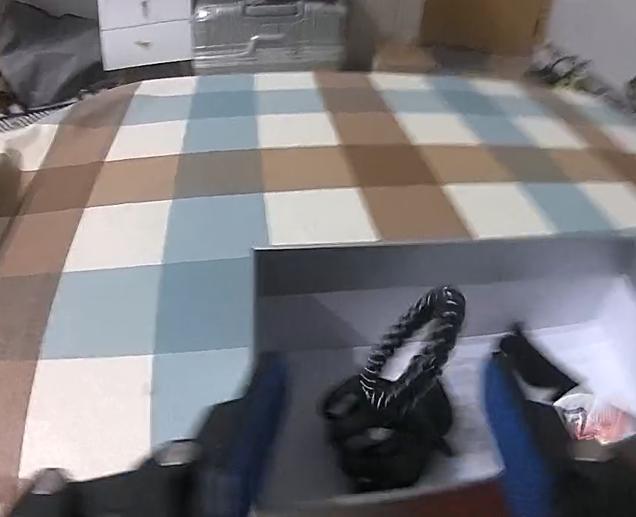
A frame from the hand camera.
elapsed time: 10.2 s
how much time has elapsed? 10.2 s
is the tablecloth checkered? yes, it is
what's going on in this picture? a gripper with blue-lined fingers is reaching over an open box with a black item with a braided loop inside, on a table with a checkered cloth.
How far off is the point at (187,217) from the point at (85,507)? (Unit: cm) 23.5
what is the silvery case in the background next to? a white set of drawers
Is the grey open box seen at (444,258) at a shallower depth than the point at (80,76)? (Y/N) Y
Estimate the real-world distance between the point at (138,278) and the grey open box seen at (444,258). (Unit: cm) 16.6
